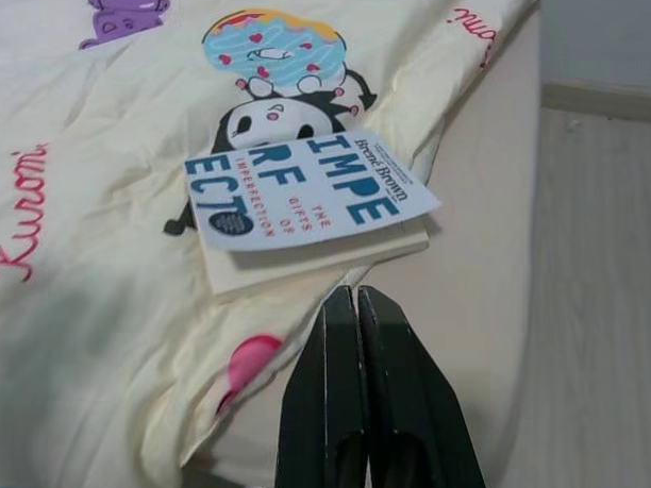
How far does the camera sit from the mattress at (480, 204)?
43.7 centimeters
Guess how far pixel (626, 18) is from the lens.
82.4 centimeters
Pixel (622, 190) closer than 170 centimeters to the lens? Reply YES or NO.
YES
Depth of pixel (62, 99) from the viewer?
42.0 centimeters
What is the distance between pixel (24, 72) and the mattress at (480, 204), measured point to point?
47.7 centimeters
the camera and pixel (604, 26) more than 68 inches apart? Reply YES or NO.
NO
